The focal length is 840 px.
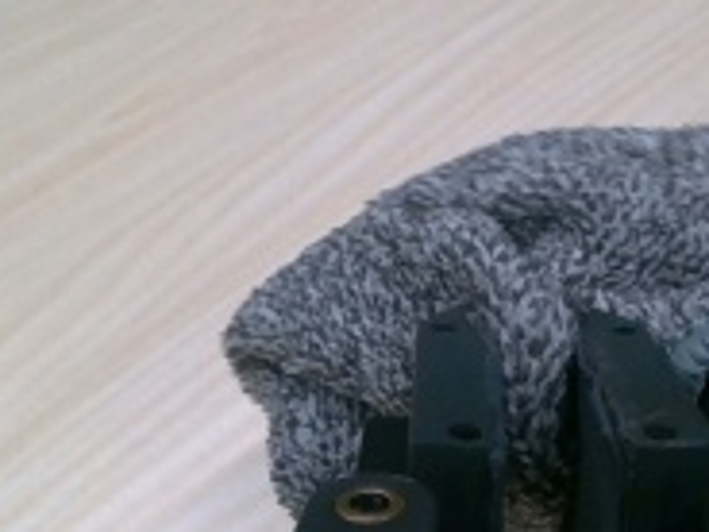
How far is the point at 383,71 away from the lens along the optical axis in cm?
32.4

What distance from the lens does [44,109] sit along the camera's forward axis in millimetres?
349

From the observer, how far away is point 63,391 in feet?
0.832

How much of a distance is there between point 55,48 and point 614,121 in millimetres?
237

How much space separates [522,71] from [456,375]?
0.241 m

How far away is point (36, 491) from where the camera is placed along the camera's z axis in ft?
0.763

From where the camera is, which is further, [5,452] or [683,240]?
[5,452]

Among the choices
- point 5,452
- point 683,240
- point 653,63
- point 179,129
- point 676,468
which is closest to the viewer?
point 676,468

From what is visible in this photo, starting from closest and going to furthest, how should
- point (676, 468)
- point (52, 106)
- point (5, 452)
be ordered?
point (676, 468)
point (5, 452)
point (52, 106)

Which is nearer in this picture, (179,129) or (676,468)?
(676,468)

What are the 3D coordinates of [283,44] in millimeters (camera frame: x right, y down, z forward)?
(-27, -88, 348)

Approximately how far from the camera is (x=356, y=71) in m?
0.327

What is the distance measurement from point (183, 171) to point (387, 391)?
0.685ft

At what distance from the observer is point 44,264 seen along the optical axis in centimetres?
29.1

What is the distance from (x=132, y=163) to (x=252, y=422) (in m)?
0.126

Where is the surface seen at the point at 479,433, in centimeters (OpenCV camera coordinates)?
(1.2, 1.6, 7.8)

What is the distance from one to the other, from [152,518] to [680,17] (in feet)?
0.838

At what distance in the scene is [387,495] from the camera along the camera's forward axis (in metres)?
0.072

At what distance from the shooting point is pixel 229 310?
0.856ft

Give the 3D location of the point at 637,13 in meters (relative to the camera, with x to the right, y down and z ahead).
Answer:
(0.109, -0.097, 0.319)

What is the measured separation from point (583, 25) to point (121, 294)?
0.196m

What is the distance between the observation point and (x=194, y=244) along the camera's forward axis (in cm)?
28.3

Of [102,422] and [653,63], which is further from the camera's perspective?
[653,63]
